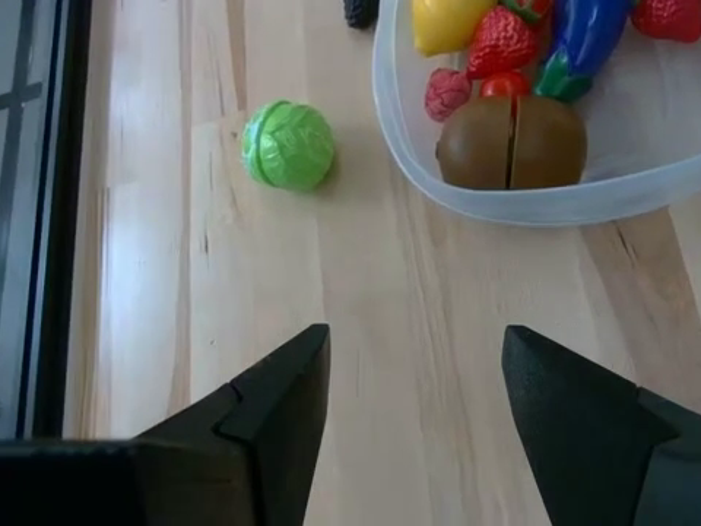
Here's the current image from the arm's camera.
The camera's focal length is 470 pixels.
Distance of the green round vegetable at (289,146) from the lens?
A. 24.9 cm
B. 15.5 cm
A
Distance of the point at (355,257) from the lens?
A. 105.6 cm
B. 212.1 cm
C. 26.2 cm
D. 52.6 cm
C
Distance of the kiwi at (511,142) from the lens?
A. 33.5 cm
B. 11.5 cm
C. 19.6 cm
C
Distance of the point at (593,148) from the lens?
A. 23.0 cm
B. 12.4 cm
A
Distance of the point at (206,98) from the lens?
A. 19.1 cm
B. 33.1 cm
B
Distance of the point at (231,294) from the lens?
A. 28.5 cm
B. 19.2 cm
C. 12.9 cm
A
